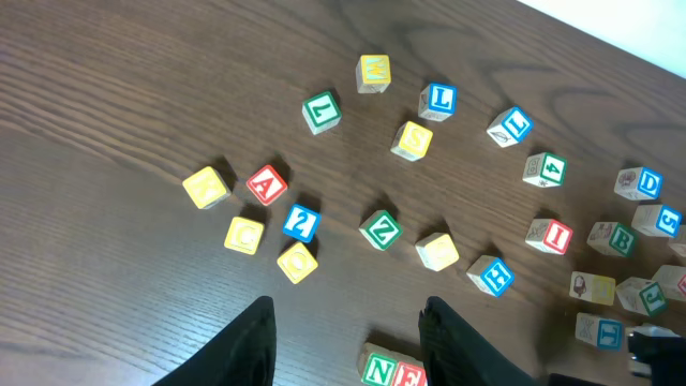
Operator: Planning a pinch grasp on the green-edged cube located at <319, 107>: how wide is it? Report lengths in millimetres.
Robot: Around 35 mm, I'd say.
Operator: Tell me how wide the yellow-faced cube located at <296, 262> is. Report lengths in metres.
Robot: roughly 0.030 m
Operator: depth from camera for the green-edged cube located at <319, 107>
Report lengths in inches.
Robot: The depth is 13.8 in.
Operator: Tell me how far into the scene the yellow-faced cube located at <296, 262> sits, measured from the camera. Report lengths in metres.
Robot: Roughly 0.335 m.
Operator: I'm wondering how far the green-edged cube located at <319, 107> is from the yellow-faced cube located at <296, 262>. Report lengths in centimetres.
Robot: Around 15.4 cm, point to point.
